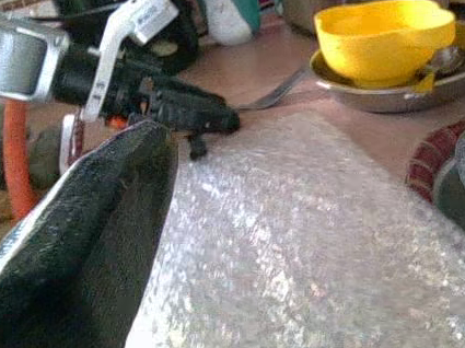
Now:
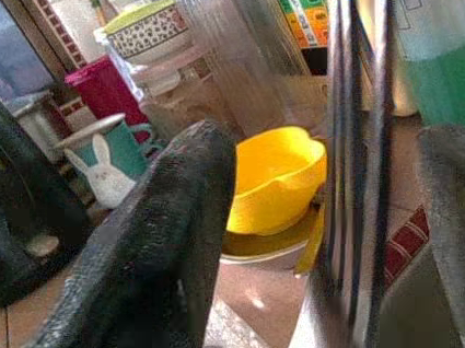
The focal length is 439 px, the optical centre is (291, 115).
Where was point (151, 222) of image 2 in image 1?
on the gripper
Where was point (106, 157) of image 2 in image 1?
out of view
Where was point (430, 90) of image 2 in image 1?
out of view
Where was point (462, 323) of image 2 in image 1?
on the gripper
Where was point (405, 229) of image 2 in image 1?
out of view
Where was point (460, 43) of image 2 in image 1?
out of view
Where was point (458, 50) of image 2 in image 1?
out of view
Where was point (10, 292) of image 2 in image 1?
hidden
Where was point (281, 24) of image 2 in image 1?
out of view
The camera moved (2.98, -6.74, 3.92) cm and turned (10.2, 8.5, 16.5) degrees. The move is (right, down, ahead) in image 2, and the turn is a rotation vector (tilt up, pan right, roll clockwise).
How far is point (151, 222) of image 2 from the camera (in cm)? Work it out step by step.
Same point in image 1: it moves with the camera, so can't triangulate
Estimated depth ≈ 6.4 cm
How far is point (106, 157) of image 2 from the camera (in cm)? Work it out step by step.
Same point in image 1: out of view, so can't triangulate
Estimated depth ≈ 51.5 cm
